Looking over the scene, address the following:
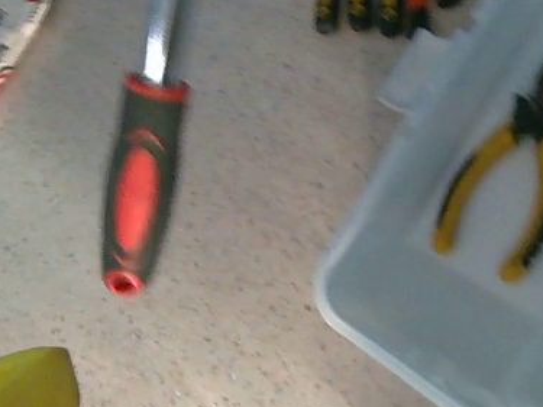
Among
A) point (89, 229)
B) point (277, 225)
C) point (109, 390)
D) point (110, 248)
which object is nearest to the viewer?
point (110, 248)

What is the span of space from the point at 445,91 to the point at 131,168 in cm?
16.3

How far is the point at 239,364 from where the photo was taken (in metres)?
0.354

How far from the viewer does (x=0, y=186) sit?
0.489m

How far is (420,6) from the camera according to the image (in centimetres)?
33.8

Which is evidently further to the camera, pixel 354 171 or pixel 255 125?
pixel 255 125

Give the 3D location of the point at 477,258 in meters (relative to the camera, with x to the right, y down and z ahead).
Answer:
(0.111, 0.030, 0.299)

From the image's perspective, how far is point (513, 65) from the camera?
0.306 m

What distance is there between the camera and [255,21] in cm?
40.8

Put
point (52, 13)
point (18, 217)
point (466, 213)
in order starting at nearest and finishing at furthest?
1. point (466, 213)
2. point (18, 217)
3. point (52, 13)

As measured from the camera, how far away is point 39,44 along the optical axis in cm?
51.2

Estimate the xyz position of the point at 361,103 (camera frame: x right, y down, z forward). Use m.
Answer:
(0.057, -0.064, 0.355)

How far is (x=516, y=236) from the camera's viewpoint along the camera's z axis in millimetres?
292

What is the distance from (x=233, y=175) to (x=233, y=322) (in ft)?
0.314

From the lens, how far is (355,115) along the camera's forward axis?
0.355 m

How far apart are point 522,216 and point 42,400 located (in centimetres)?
26.4

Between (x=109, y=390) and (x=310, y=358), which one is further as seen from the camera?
(x=109, y=390)

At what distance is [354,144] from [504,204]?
3.90 inches

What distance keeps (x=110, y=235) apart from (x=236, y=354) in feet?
0.684

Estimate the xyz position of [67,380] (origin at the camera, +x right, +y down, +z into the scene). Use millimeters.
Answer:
(-33, 29, 98)

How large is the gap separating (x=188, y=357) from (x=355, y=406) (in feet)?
0.372

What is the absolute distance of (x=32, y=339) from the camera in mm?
433

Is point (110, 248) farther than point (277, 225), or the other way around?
point (277, 225)
